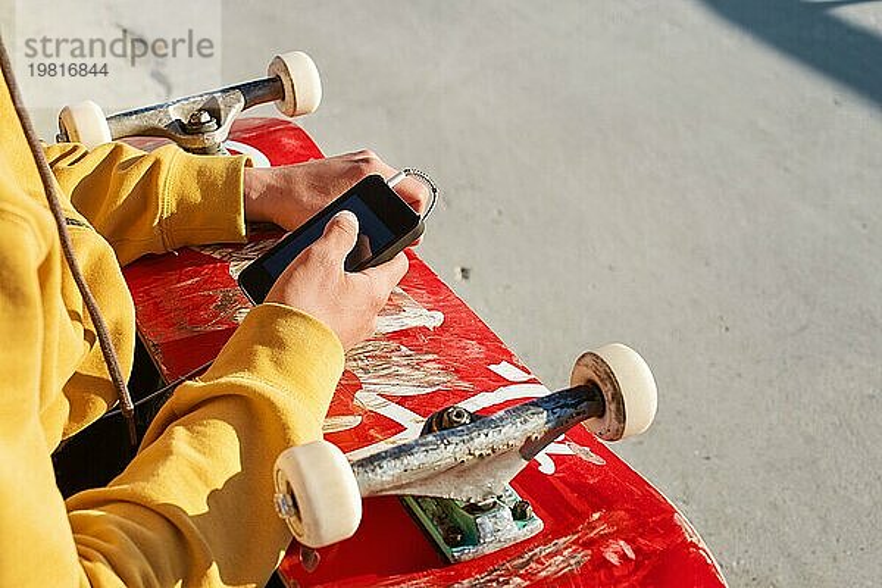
Q: Where along the depth axis is the black smartphone, counting from the camera? Roughly is fine.
A: Roughly 116 cm.
Q: Length of the black smartphone (longest side)? Roughly is fine.
A: Approximately 11 cm.
Q: Next, the distance between the skateboard truck at x=465, y=462 and the black smartphone at x=369, y=244. Roughly is fine.
A: 21 cm or so.
Q: From end to end, how long is the skateboard truck at x=465, y=462? Roughly is fine.
A: Maybe 20 cm.
